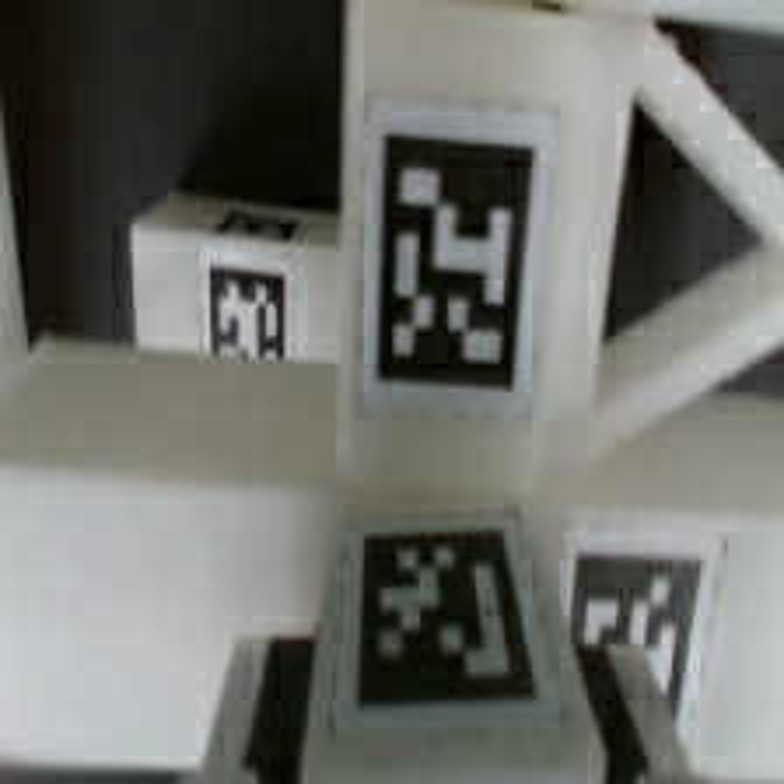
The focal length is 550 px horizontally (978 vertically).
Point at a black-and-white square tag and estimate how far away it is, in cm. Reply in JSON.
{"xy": [456, 201], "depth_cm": 7.3}
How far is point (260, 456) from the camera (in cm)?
8.8
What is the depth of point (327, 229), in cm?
15.8
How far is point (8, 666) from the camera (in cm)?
8.9
